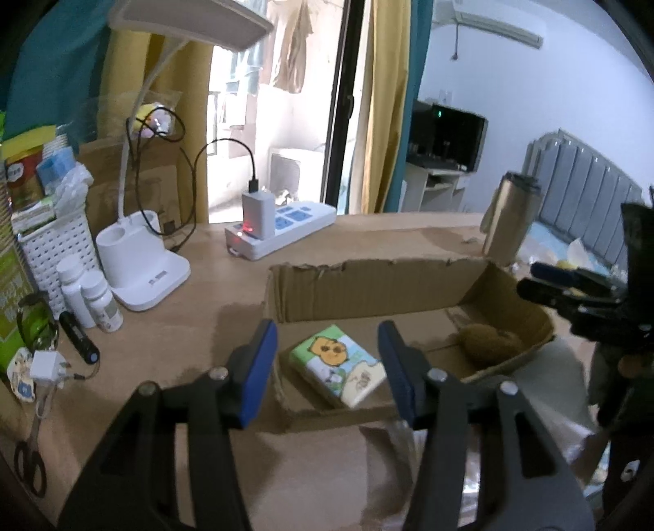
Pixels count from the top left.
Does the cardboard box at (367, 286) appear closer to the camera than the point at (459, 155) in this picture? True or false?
true
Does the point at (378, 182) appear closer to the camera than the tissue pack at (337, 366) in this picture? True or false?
false
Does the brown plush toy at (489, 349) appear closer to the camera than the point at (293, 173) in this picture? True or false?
true
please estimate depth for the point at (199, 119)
~36.1 centimeters
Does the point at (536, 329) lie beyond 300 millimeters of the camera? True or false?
false
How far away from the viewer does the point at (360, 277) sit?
~22.7 centimeters
